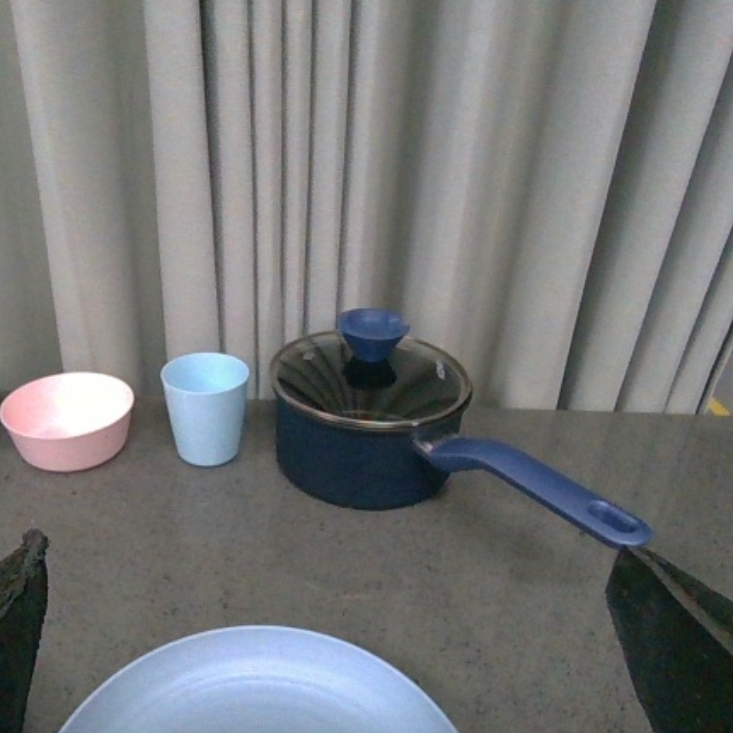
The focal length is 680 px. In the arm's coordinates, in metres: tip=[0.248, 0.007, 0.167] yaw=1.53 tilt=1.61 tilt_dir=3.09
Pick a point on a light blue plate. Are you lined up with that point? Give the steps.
Light blue plate: at (258, 728)
Going straight down, the gripper lands: below the image
Error right in the image ≈ -0.020 m
Error up in the image ≈ 0.171 m
Image right, in the arm's axes = (cos(yaw), sin(yaw)) = (cos(1.53), sin(1.53)) = (0.041, 0.999)
Image up, in the arm's axes = (-sin(yaw), cos(yaw)) = (-0.999, 0.041)
Move = error right * image right + error up * image up = -0.020 * (0.041, 0.999) + 0.171 * (-0.999, 0.041) = (-0.172, -0.013) m
New position = tip + move = (0.248, 0.007) + (-0.172, -0.013) = (0.076, -0.006) m
Length of the move = sqrt((-0.172)^2 + (-0.013)^2) = 0.172 m
Lined up (within 0.02 m)? 0.172 >= 0.02, so no
